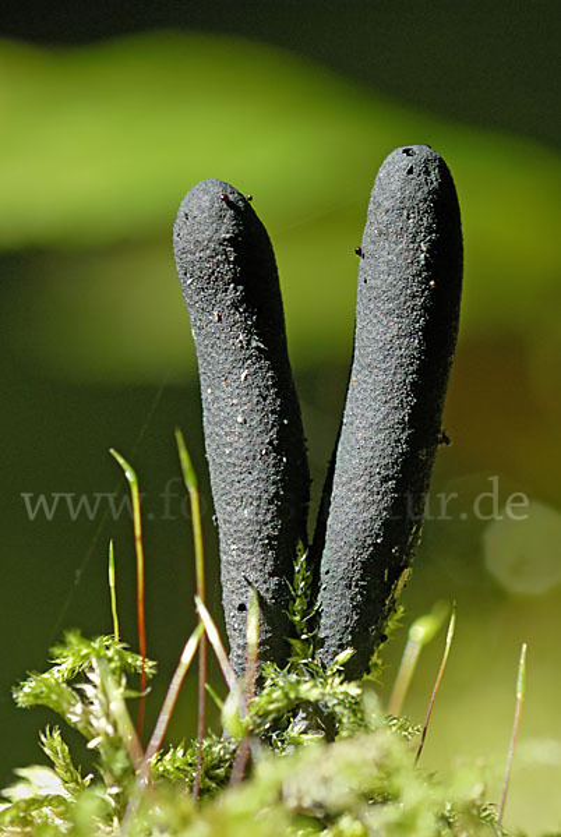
A straight line from the tall black fungus club near (390, 401) to the plant stem near (201, 593) would be 2.7cm long.
Seen from the camera, the tall black fungus club near (390, 401) lies at a depth of 12.1cm.
Looking through the camera, the plant stem near (201, 593) is about 11.3cm away.
Going straight from the surface at (196, 211) to the surface at (387, 491) covers 3.4cm.
